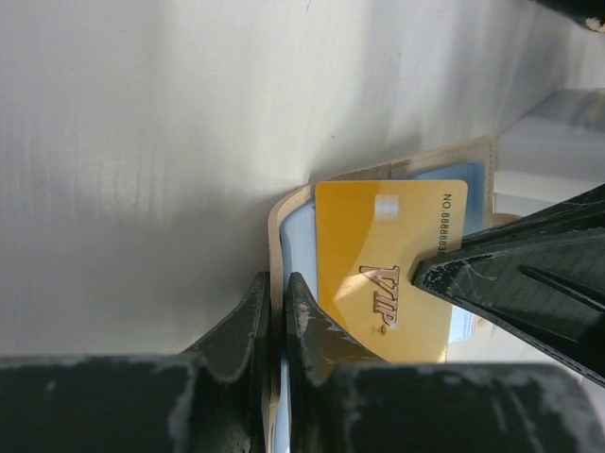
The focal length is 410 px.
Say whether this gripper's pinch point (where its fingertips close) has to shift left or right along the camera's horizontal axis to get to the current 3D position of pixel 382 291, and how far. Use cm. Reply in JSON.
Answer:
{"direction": "right", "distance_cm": 4.1}

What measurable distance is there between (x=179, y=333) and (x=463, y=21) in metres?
0.19

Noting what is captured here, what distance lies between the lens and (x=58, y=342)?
10.6 cm

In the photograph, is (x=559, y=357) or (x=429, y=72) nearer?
(x=559, y=357)

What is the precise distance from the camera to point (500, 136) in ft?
0.84

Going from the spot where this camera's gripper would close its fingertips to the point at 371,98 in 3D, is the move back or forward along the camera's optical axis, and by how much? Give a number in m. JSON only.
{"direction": "forward", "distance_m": 0.021}

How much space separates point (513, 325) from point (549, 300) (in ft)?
0.05

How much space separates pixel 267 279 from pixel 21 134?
7.7cm

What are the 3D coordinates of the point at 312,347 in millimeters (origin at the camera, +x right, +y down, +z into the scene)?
(2, 24, 79)

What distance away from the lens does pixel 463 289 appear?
0.512 ft

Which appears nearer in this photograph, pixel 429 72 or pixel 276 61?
pixel 276 61

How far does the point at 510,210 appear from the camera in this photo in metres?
0.27

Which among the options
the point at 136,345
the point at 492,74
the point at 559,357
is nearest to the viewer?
the point at 136,345

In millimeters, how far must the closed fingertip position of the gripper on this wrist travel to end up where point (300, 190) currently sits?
33

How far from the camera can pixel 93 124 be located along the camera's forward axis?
101 mm

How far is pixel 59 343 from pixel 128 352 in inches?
0.80

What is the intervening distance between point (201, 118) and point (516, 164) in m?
0.21

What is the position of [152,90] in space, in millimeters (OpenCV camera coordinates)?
(-41, -37, 109)

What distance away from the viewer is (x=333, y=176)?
0.17 m

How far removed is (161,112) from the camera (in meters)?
0.11

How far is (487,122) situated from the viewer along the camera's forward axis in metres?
0.24

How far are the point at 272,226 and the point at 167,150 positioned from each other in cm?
4.5

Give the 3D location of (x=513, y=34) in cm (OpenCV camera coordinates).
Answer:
(12.2, -11.2, 24.1)

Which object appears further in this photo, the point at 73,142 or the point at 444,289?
the point at 444,289

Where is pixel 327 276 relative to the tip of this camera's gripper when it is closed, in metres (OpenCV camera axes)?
(0.018, 0.001, 0.013)

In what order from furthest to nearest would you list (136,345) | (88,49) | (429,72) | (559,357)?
(429,72)
(559,357)
(136,345)
(88,49)

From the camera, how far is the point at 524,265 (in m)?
0.15
